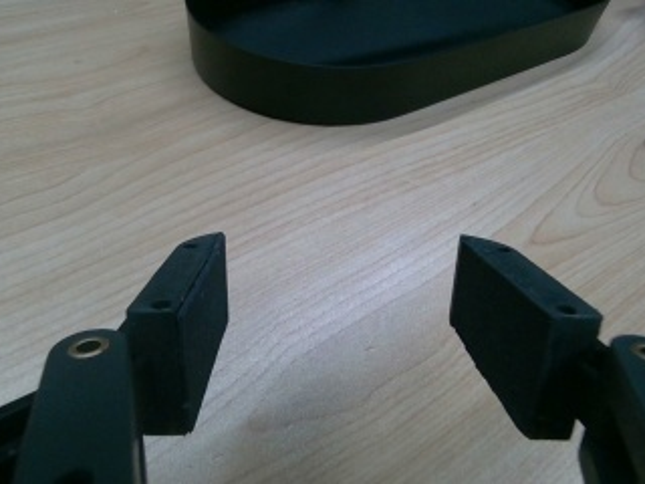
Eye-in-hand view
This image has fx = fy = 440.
### I need to know: is the surface at 136,93 over 5 inches from the camera? True or false?
True.

### Which one is less deep in the scene, the surface at 224,41 or the surface at 537,325?
The surface at 537,325.

### Which is the more distant of the surface at 226,85 and the surface at 254,333?
The surface at 226,85.

### Please give distance of the surface at 224,41 from the surface at 49,122.
Approximately 4 inches.

### Depth to the surface at 115,138, please.
Approximately 8 inches.

### depth of the surface at 49,122
Approximately 8 inches.

### distance the surface at 254,333 and the surface at 537,325
Approximately 4 inches.

